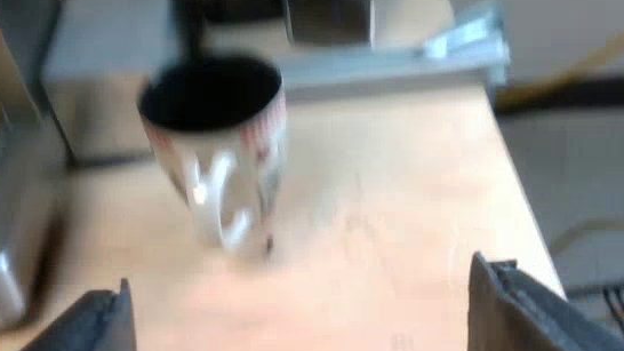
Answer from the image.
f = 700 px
### Horizontally speaking, is the grey block near (118, 38) between the white mug near (221, 141) and the right edge of the image?
no

### If someone said the grey block near (118, 38) is to the right of the white mug near (221, 141) in this photo, would they be right?
no

### With y pointing up, when moving the mouse from the grey block near (118, 38) to the white mug near (221, 141), is the vertical offset negative or positive?
negative

